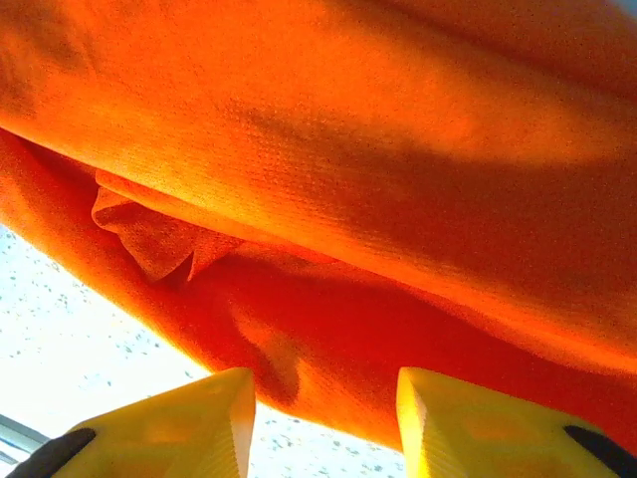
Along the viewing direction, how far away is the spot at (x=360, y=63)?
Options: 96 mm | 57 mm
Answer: 96 mm
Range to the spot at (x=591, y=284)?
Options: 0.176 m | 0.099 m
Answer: 0.099 m
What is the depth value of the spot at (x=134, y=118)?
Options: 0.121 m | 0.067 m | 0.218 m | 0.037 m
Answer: 0.121 m
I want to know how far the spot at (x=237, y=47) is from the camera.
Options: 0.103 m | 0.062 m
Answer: 0.103 m
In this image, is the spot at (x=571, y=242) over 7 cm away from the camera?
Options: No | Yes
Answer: Yes
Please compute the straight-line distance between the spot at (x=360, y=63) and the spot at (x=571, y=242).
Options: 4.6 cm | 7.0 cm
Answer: 7.0 cm
